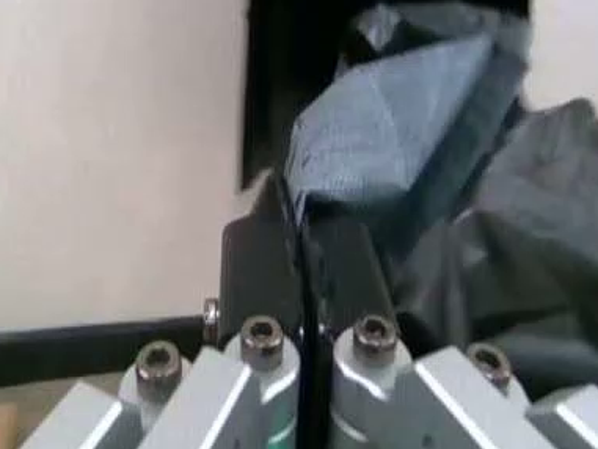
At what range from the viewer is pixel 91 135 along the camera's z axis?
450 millimetres

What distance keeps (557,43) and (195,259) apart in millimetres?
399

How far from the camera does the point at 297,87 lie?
1.242 feet

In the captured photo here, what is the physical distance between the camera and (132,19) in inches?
16.56

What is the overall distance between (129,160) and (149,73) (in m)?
0.068

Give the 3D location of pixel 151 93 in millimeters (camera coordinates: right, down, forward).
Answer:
(-133, -89, 449)

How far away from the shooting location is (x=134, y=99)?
44.8 cm

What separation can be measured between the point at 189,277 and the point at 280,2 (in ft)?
0.869

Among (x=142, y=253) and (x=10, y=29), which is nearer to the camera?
(x=10, y=29)

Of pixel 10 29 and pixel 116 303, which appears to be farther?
pixel 116 303

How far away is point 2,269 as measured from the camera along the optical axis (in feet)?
1.571

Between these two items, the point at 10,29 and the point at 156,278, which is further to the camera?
the point at 156,278

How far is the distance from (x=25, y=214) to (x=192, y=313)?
189 millimetres

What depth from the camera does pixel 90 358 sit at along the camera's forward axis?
54.2 cm

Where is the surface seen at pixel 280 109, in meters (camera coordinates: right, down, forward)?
(-0.014, -0.066, 0.385)

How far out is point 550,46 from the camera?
0.531 meters

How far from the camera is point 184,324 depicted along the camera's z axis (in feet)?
1.832

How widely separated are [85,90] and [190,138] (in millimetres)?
101

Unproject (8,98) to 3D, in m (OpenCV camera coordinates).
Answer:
(-0.254, -0.083, 0.418)

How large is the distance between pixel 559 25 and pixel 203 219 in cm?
37.9

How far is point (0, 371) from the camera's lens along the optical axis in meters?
0.520
